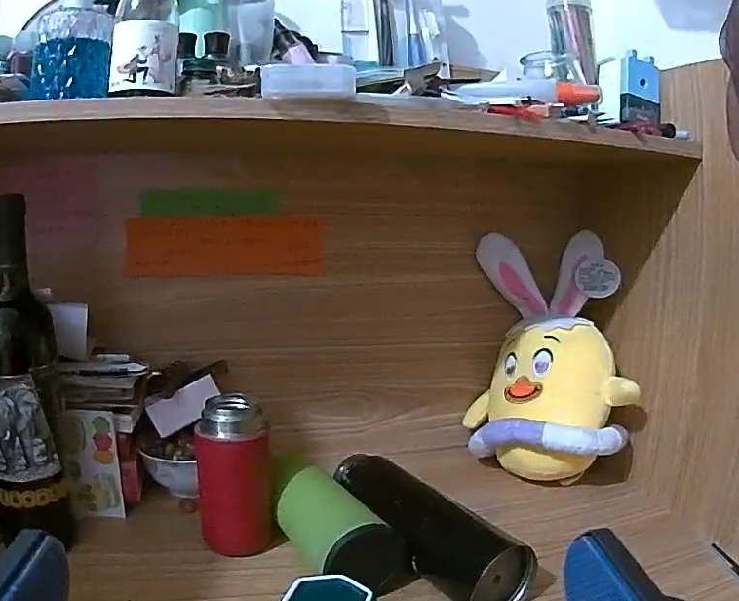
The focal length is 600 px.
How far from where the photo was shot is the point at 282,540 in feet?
1.570

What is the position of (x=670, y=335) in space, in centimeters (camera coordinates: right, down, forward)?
(30.8, 2.8, 55.7)

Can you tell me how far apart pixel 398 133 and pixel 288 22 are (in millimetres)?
248

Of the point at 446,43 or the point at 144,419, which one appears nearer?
the point at 144,419

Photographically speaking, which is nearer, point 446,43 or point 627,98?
point 627,98

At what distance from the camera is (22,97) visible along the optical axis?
37.6 centimetres

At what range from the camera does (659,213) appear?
56.9 centimetres

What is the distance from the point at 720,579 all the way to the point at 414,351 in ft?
1.352

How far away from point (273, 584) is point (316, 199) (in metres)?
0.387

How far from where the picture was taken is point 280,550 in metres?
0.464

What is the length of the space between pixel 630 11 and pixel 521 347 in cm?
45.1

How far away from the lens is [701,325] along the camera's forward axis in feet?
1.682

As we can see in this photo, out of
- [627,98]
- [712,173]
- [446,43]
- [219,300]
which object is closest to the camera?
[712,173]

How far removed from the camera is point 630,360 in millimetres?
618

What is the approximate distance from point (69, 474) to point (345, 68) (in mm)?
413

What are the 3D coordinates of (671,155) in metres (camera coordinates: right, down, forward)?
(0.283, -0.141, 0.500)

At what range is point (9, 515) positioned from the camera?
389mm

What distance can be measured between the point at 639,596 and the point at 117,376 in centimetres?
48.1

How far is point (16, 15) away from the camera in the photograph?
51.7 cm

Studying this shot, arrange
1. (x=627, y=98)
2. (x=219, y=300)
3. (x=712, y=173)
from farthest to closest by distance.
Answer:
(x=219, y=300) > (x=627, y=98) > (x=712, y=173)

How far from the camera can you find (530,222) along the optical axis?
703mm

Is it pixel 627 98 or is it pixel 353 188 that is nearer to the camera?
pixel 627 98

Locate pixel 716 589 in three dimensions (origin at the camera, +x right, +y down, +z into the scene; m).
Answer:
(0.293, 0.226, 0.391)
